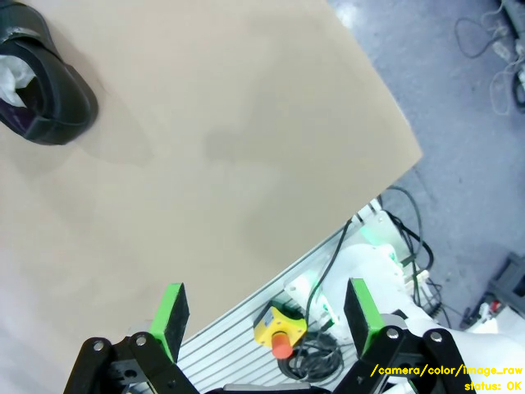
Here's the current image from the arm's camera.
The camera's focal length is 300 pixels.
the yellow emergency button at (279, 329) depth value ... 529 mm
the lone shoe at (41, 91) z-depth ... 204 mm
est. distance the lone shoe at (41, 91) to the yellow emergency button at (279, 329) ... 524 mm
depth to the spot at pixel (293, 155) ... 339 mm
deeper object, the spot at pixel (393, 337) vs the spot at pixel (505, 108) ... the spot at pixel (505, 108)
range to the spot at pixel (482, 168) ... 1395 mm
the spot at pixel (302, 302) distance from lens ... 565 mm
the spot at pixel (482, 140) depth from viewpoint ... 1335 mm
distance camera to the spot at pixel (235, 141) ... 325 mm
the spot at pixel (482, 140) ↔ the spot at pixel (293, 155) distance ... 1589 mm
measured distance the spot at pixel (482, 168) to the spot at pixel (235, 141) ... 1699 mm
